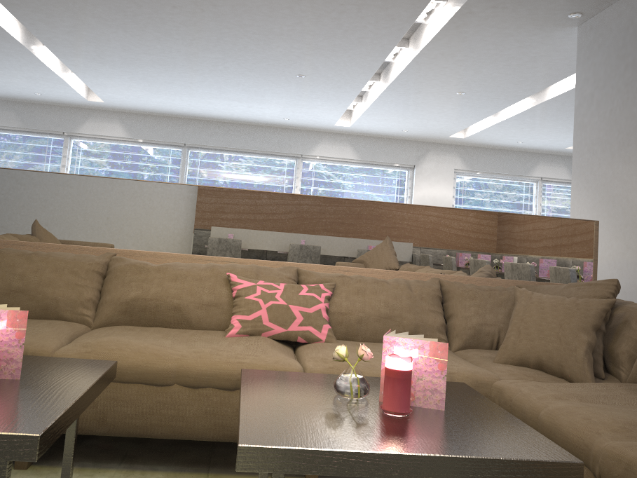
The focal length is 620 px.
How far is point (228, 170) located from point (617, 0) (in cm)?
636

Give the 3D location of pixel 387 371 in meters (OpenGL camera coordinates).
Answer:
(0.16, -0.30, -1.45)

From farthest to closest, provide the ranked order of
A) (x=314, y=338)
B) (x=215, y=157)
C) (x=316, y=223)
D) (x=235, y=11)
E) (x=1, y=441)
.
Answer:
1. (x=215, y=157)
2. (x=235, y=11)
3. (x=316, y=223)
4. (x=314, y=338)
5. (x=1, y=441)

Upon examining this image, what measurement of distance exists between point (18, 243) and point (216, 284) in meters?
0.97

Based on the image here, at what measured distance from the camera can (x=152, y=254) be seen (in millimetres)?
2838

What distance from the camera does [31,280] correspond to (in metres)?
2.45

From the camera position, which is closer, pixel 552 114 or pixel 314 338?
pixel 314 338

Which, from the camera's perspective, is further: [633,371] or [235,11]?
[235,11]

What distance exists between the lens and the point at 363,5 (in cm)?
431

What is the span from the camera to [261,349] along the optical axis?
7.32 ft

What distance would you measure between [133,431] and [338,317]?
916mm

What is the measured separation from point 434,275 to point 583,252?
762 mm

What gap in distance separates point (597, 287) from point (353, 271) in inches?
41.2

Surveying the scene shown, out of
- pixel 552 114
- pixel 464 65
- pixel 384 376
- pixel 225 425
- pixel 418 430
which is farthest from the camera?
pixel 552 114

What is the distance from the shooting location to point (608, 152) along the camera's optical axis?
3.95 metres

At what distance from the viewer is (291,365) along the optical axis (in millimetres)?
2083

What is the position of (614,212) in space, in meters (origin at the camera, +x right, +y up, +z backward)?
(1.83, 0.17, -3.87)

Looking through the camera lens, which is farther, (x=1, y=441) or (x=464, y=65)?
(x=464, y=65)

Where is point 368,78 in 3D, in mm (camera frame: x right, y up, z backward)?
(509, 1639, -6208)

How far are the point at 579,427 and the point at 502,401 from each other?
1.37 feet

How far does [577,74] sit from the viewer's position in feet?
14.4

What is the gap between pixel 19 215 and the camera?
2.77 meters

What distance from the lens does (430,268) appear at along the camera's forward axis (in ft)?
9.80
